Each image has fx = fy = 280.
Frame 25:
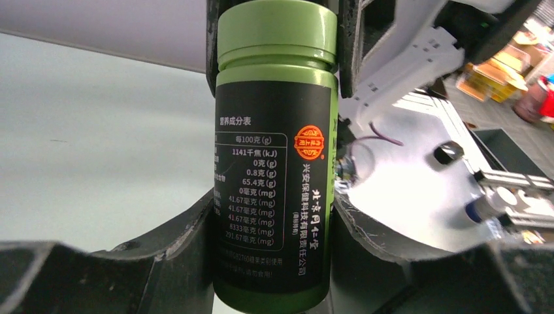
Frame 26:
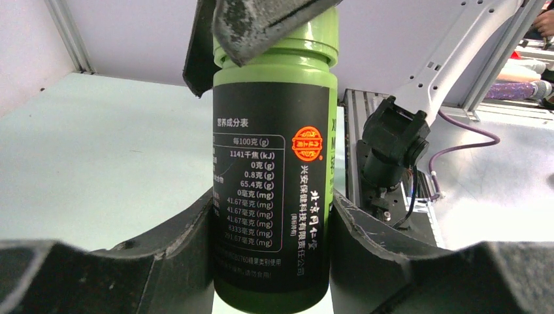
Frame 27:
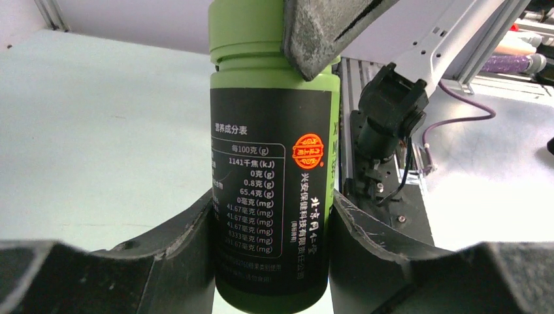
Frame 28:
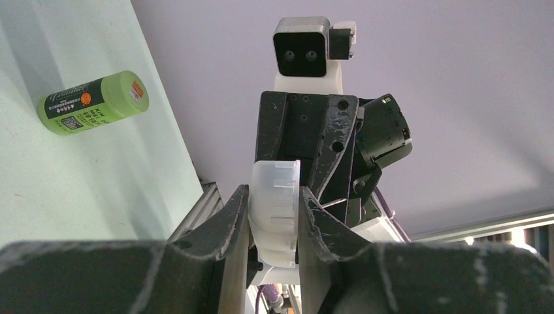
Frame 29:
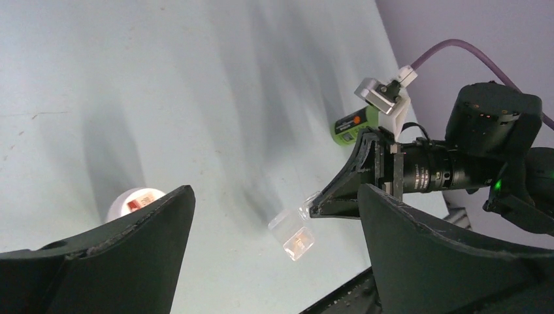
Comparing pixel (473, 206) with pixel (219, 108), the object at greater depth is pixel (473, 206).
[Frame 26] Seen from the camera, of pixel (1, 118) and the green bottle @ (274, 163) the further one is pixel (1, 118).
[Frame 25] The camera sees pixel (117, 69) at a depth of 59 cm.
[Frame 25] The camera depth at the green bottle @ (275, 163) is 9 cm.
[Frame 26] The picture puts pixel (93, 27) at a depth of 71 cm.
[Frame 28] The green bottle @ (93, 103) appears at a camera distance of 30 cm.
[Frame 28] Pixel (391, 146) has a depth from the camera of 29 cm.
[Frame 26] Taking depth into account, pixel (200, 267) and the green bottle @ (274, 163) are 4 cm apart.
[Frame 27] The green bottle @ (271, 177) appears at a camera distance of 10 cm.
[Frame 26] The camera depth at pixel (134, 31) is 70 cm.
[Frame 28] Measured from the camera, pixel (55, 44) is 36 cm away.
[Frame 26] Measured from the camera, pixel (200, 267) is 9 cm away.
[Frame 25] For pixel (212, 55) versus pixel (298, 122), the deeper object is pixel (212, 55).
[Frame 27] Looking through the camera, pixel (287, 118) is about 9 cm away.
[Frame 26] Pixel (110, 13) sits 68 cm from the camera.
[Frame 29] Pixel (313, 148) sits 48 cm from the camera.
